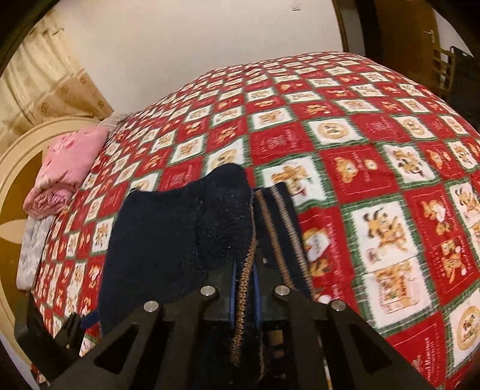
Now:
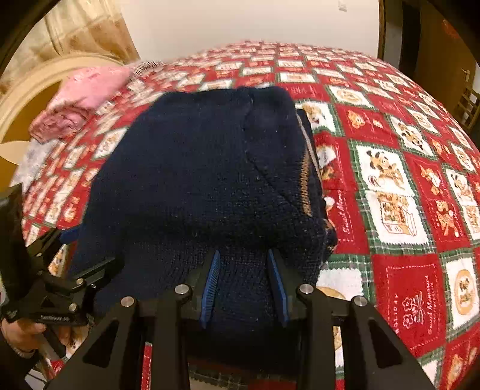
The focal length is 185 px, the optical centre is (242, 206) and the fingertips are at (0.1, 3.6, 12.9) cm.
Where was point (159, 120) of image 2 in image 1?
[132, 230]
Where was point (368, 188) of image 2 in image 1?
[366, 271]
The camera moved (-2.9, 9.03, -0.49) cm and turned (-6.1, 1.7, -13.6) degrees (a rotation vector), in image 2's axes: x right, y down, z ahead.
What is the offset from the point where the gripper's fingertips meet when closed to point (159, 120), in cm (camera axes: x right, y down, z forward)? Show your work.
In image 1: (132, 230)
Lens distortion: too large to triangulate
Estimated depth ≈ 18.6 cm
Right of the camera ≈ -9.9 cm
Down from the camera ≈ -10.2 cm
From the fingertips = (right, down, depth) − fingertips = (-9.9, -10.2, 18.6) − (0.1, 3.6, 12.9) = (-10.0, -13.8, 5.7) cm
Would closing now pinch that exact spot? no
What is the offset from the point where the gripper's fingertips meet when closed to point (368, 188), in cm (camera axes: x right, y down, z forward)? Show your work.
In image 1: (366, 271)
Lens distortion: too large to triangulate
Estimated depth ≈ 15.5 cm
Right of the camera ≈ 12.8 cm
Down from the camera ≈ -1.8 cm
From the fingertips = (right, down, depth) − fingertips = (12.8, -1.8, 15.5) − (0.1, 3.6, 12.9) = (12.7, -5.4, 2.6) cm
Would closing now pinch that exact spot? no
